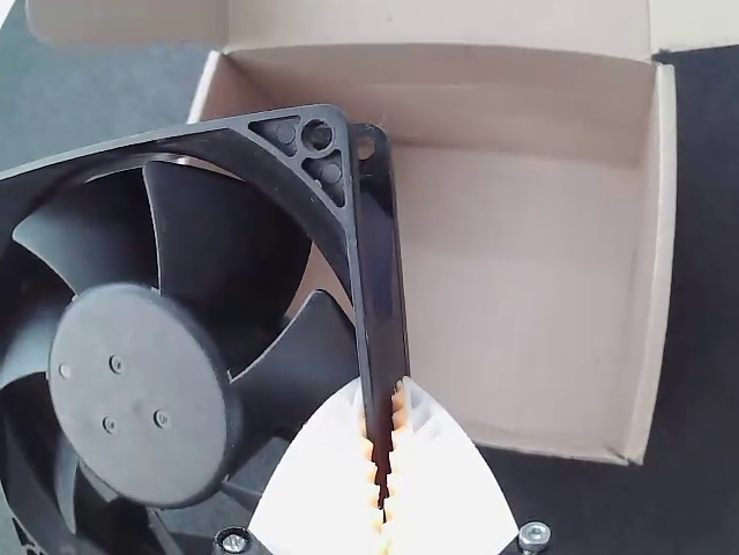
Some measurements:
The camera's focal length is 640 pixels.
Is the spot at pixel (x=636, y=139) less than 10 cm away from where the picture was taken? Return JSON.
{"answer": false}
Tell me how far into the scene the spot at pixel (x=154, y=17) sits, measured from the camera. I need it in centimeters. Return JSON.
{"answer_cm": 19.9}
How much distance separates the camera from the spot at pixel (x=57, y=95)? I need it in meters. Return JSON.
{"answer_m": 0.395}
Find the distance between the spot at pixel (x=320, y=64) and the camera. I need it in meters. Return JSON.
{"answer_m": 0.232}
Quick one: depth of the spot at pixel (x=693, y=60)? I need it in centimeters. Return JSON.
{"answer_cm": 26.4}
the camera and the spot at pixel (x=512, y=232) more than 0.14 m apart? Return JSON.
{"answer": true}
